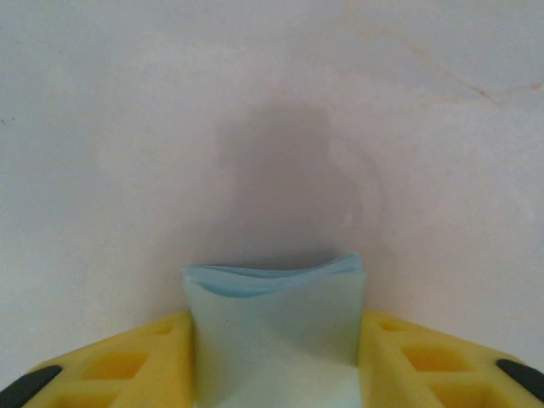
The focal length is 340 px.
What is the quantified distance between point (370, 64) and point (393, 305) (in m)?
0.064

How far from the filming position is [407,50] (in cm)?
8.1

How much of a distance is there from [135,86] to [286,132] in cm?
3.9

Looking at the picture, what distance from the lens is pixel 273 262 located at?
9.0 cm

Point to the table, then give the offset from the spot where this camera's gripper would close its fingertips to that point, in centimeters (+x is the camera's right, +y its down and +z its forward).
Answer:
(127,127), offset (-3.8, -5.4, -0.9)

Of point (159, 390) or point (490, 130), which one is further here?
point (490, 130)

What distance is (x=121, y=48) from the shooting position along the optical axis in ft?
0.266

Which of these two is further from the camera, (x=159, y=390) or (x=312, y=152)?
(x=312, y=152)

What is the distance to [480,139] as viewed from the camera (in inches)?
3.33

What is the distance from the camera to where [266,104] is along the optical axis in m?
0.083

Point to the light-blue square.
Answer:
[274,323]

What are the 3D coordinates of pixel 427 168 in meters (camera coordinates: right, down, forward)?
(0.040, -0.009, 0.086)

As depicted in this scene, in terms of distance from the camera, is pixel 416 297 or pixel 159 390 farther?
pixel 416 297

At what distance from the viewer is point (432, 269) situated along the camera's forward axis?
0.090 m

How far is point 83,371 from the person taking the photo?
0.063 meters

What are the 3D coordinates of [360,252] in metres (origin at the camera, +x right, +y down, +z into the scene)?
(0.024, 0.013, 0.090)

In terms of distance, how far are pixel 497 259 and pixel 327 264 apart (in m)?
0.047

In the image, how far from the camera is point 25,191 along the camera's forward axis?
8.7 centimetres

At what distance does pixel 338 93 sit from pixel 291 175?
23mm
